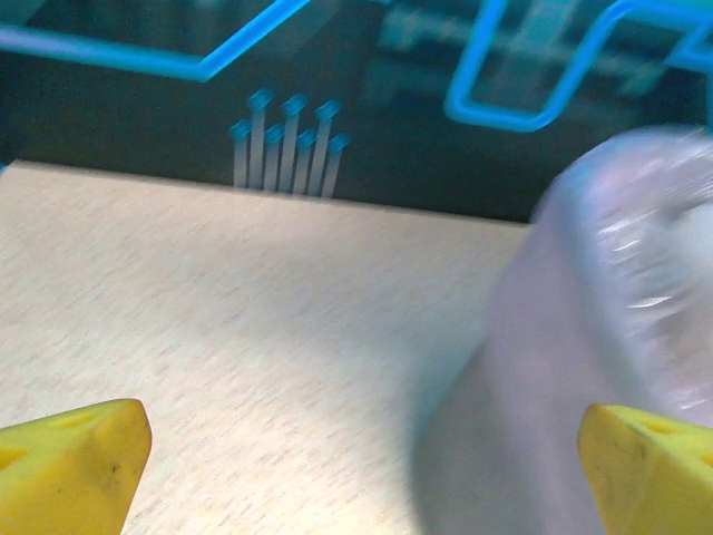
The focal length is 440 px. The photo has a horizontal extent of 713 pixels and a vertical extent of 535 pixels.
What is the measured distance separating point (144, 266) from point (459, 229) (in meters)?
0.39

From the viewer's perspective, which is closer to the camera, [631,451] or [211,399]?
[631,451]

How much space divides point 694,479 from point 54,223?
542 millimetres

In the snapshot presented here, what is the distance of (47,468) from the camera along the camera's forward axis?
0.07m

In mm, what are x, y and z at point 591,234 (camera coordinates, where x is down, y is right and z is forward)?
(-13, 94, 172)

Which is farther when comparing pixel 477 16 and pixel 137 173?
pixel 137 173

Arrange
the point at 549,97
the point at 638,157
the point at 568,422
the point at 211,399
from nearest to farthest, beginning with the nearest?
1. the point at 568,422
2. the point at 638,157
3. the point at 211,399
4. the point at 549,97

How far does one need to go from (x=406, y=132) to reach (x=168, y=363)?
0.35 metres

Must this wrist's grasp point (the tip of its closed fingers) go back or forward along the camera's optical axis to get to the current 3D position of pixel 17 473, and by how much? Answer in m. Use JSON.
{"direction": "back", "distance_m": 0.031}

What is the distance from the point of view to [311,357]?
418 millimetres

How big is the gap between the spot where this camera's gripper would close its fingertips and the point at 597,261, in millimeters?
122

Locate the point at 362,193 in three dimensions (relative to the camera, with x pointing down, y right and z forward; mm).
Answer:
(-96, 8, 566)

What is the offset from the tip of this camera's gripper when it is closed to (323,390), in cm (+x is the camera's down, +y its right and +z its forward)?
(8.0, -3.1, 30.7)

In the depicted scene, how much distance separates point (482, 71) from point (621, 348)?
384 mm

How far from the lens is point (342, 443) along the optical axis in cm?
37.3

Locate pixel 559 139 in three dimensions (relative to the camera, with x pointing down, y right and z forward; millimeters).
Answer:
(-154, 247, 522)

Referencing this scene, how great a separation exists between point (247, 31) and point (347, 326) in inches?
11.86

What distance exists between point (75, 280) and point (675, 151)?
49.1 centimetres

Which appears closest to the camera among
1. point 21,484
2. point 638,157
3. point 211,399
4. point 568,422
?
point 21,484

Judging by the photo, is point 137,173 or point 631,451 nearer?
point 631,451

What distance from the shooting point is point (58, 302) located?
398 millimetres

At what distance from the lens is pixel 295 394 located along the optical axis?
0.39m

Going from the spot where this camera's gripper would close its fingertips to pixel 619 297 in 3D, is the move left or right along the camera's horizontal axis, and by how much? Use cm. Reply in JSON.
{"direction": "right", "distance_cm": 9.5}

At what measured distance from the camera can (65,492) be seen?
0.228 ft

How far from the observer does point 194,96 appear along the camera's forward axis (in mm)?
451

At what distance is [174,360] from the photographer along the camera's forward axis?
15.25 inches

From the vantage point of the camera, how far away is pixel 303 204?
21.68 inches
